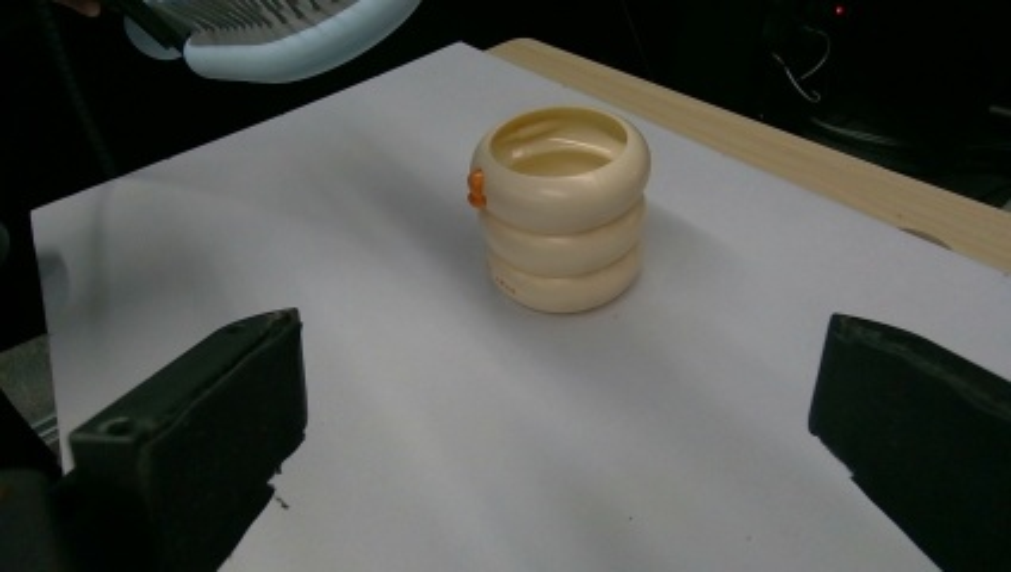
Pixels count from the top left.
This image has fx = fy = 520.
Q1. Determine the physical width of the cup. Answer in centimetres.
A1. 9.4

